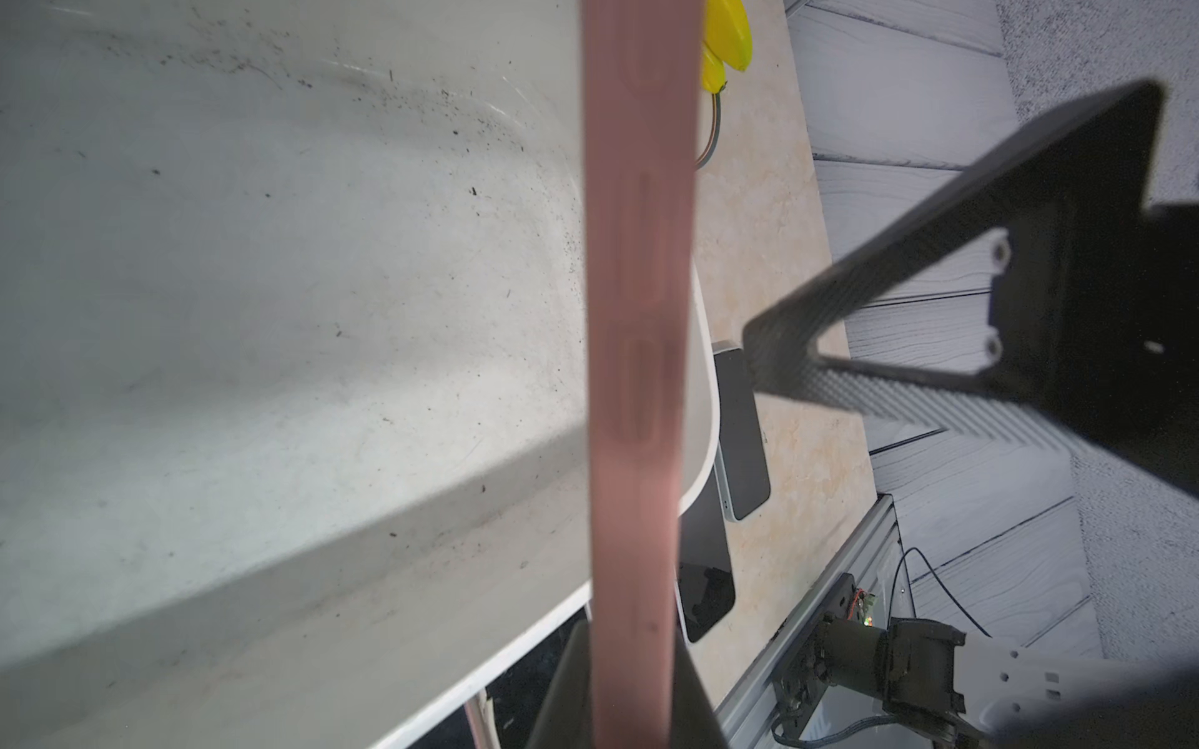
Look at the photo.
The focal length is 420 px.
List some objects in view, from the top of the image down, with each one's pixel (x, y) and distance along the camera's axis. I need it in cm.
- white plastic tub: [292, 412], 17.9 cm
- black smartphone: [705, 593], 34.1 cm

